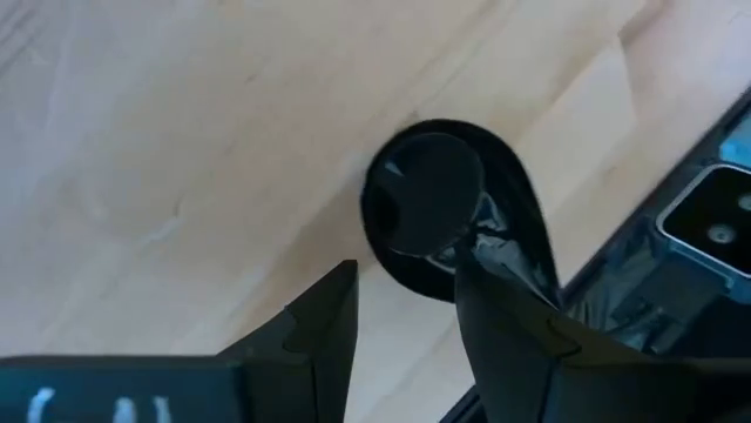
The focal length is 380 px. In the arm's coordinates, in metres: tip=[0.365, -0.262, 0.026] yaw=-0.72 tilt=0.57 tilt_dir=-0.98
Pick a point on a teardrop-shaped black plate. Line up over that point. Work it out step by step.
Teardrop-shaped black plate: pixel (437, 201)
Going straight down, the gripper lands at: (413, 280)
Offset right in the picture ≈ 0.005 m
Offset up in the picture ≈ 0.024 m
Picture right, in the arm's axes = (cos(yaw), sin(yaw)) = (cos(-0.72), sin(-0.72)) = (0.752, -0.659)
Picture up, in the arm's axes = (-sin(yaw), cos(yaw)) = (0.659, 0.752)
Move = offset right × picture right + offset up × picture up = 0.005 × (0.752, -0.659) + 0.024 × (0.659, 0.752) = (0.020, 0.015) m
Target = tip + move = (0.365, -0.262) + (0.020, 0.015) = (0.385, -0.247) m
Distance to move = √(0.020² + 0.015²) = 0.025 m
Already lined up (within 0.02 m)? 0.025 ≥ 0.02, so no
